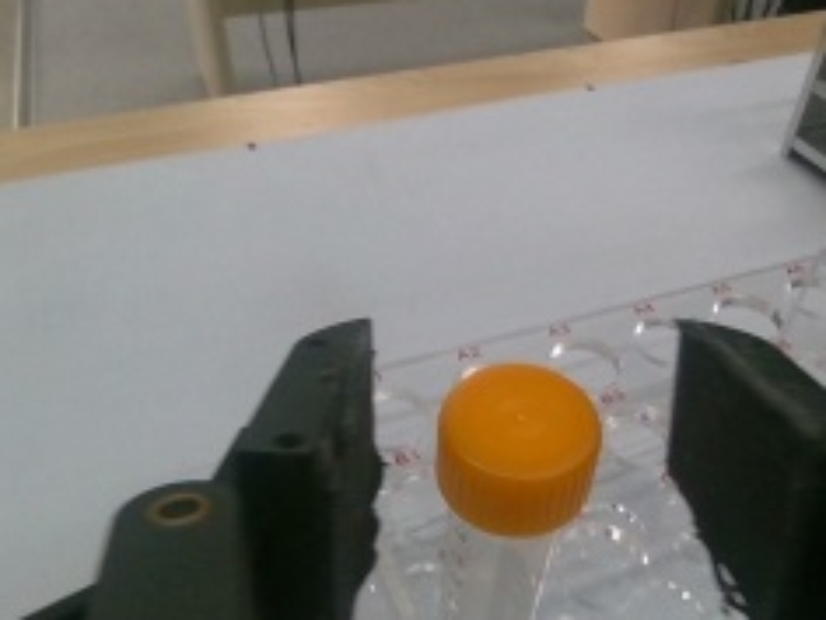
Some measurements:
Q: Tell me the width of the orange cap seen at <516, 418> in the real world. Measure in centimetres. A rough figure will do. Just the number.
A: 2
